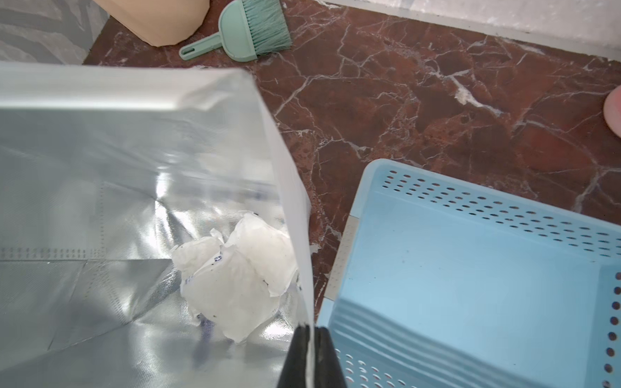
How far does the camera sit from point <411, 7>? 40.6 centimetres.
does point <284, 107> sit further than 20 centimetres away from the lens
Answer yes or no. Yes.
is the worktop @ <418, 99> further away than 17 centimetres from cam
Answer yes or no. Yes.
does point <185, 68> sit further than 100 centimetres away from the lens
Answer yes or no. No.
